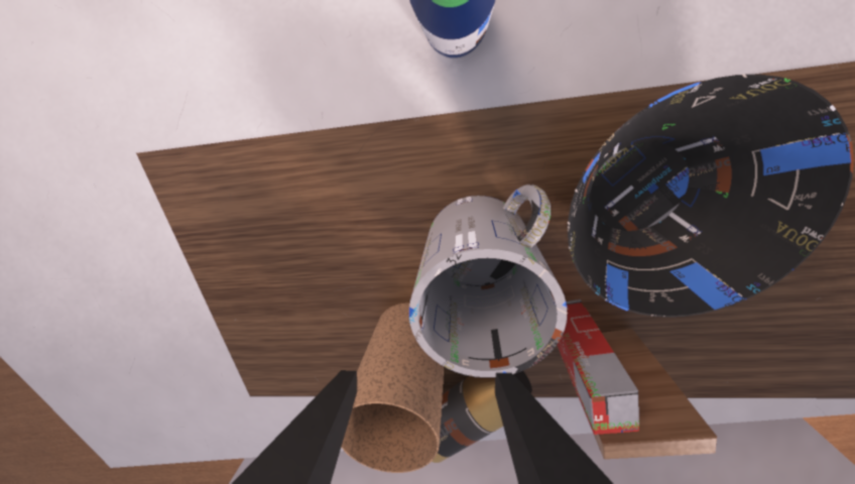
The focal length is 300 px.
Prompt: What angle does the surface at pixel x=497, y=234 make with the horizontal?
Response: approx. 90 deg

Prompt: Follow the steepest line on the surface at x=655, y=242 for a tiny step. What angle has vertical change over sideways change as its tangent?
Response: approx. 59 deg

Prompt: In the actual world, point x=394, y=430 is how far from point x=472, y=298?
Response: approx. 127 millimeters

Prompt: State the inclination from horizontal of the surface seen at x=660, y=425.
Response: approx. 90 deg

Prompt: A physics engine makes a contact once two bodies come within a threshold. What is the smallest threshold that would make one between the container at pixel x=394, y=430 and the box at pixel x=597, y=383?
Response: approx. 101 millimeters

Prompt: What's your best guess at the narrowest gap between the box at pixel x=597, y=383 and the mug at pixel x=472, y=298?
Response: approx. 48 millimeters

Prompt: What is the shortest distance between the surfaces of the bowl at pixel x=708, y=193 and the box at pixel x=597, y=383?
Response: approx. 35 millimeters

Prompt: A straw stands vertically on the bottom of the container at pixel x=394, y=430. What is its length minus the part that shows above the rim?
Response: approx. 109 millimeters

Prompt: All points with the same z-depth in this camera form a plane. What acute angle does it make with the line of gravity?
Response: approx. 66 deg

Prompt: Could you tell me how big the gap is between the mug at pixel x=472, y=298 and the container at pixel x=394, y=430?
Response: approx. 39 millimeters

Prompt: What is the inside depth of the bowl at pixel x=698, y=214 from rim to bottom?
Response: approx. 64 millimeters

